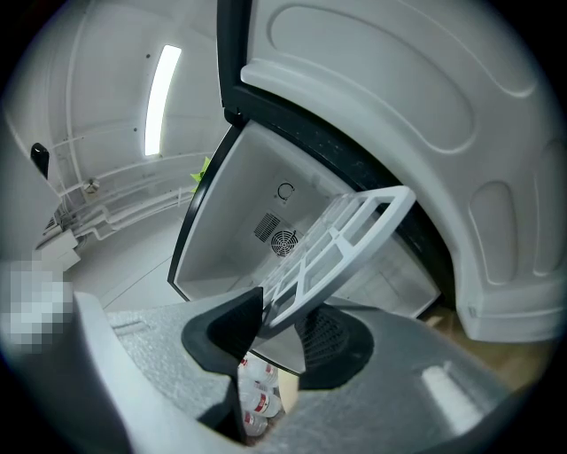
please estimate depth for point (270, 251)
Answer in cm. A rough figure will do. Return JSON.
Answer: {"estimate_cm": 39}
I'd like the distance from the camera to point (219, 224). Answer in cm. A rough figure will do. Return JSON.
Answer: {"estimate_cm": 26}
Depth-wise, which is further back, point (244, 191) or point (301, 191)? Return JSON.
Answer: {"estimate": "point (301, 191)"}
